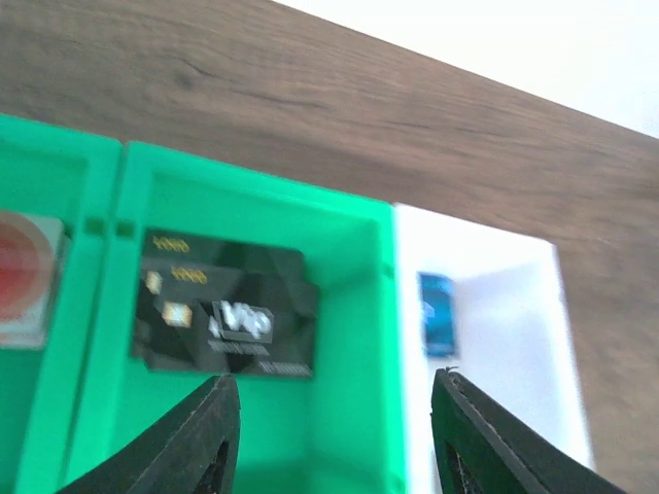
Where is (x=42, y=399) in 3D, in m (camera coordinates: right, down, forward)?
(-0.085, 0.044, 0.117)

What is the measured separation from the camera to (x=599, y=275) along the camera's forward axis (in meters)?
0.409

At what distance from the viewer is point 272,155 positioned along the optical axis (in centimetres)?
27.0

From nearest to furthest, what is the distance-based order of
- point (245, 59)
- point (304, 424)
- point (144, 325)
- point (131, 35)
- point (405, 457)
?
point (405, 457)
point (144, 325)
point (304, 424)
point (131, 35)
point (245, 59)

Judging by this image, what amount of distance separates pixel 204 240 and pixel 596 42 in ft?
1.364

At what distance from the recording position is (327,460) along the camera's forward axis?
19.9 centimetres

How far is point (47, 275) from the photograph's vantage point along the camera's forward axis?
0.182 metres

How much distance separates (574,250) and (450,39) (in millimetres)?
238

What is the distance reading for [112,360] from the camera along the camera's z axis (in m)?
0.127

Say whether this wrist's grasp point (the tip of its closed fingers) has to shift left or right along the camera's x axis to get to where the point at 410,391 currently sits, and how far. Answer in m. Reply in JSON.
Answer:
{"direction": "right", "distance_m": 0.033}

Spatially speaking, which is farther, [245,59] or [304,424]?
[245,59]

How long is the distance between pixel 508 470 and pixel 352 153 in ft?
0.878

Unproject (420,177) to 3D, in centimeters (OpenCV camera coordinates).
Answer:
(7.1, -6.0, 32.9)

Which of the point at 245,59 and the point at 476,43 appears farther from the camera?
the point at 476,43

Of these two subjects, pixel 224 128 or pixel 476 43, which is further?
pixel 476 43

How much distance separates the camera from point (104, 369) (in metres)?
0.125

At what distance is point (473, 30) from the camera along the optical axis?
0.360m

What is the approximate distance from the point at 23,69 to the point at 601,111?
1.907 ft

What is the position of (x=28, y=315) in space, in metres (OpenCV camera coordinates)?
(-0.134, 0.028, 0.175)

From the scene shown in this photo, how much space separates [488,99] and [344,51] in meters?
0.167

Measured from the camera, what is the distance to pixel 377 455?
0.166 metres

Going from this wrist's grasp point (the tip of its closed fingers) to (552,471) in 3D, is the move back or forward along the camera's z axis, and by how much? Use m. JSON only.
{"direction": "back", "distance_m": 0.042}

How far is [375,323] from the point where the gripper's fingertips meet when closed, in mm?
89

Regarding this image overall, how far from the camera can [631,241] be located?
18.02 inches

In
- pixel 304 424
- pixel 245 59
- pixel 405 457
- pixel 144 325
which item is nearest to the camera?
pixel 405 457

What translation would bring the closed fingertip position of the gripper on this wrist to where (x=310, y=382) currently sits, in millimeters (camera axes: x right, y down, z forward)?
(-14, 40, 135)

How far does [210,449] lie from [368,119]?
0.942 ft
